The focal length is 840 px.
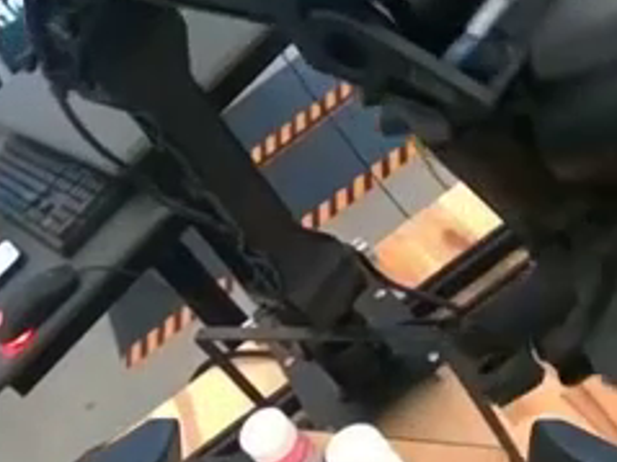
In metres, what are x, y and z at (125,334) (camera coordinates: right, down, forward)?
(-0.570, 0.323, 2.570)

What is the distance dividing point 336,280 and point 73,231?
536mm

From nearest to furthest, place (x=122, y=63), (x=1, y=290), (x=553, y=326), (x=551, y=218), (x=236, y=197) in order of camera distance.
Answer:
(x=551, y=218), (x=553, y=326), (x=122, y=63), (x=236, y=197), (x=1, y=290)

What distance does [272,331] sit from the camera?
2.132ft

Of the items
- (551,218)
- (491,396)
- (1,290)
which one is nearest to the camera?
(551,218)

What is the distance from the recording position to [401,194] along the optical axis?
219.7cm

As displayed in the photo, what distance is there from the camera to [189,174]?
56.6 cm

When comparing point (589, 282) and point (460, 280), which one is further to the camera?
point (460, 280)

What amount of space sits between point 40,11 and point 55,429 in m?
2.127

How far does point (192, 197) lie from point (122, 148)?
506mm

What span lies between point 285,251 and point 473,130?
31.8cm

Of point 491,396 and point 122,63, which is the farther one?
point 122,63

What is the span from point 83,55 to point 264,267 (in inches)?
8.14

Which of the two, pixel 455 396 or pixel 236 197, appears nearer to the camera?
pixel 236 197

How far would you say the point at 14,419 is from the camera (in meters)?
2.533

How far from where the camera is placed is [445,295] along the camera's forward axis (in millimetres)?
758

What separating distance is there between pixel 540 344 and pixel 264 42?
2.508 feet

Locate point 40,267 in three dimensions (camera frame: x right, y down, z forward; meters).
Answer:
(-0.346, 0.048, 1.069)

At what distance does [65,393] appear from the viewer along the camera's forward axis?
249.1 centimetres

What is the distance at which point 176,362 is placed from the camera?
2.324 m

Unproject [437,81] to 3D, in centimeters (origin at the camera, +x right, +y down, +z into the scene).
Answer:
(4.3, -5.0, 28.8)

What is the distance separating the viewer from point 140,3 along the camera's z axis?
19.45 inches

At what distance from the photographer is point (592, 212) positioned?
33.0 centimetres
